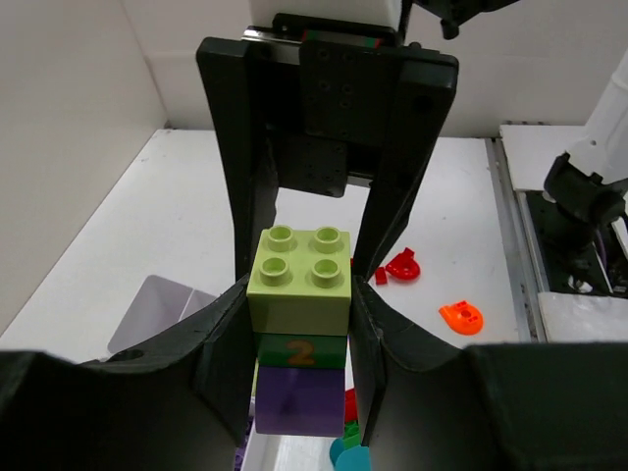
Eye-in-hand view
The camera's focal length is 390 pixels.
Operator: Can you estimate how far the spot at <168, 423> is from the spot at <613, 228> (millimetres)?
Robot: ~697 mm
Operator: Any idea how far the spot at <37, 160> is from the spot at <282, 281> (millimetres)?
Robot: ~620 mm
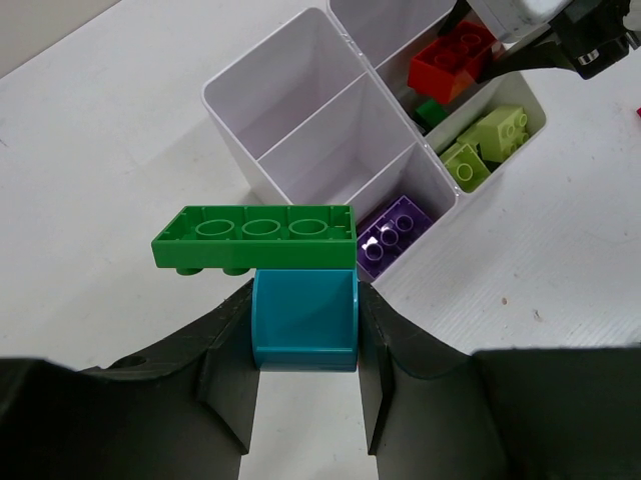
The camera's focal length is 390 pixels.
Operator: Can you estimate how far the spot at <69, 56> is from the spot at <229, 262> (millimetres)?
Robot: ~407 mm
Operator: Any idea how far the spot at <260, 250> is from the spot at <557, 222> (millimetres)?
Robot: ~306 mm
